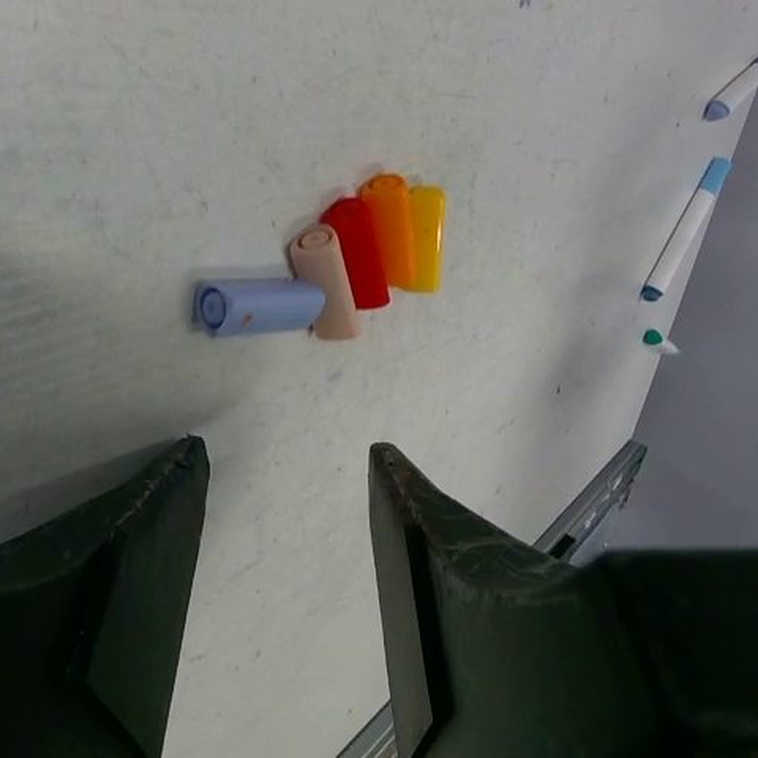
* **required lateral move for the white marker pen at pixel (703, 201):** right
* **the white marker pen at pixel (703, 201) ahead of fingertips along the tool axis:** 30.4 centimeters
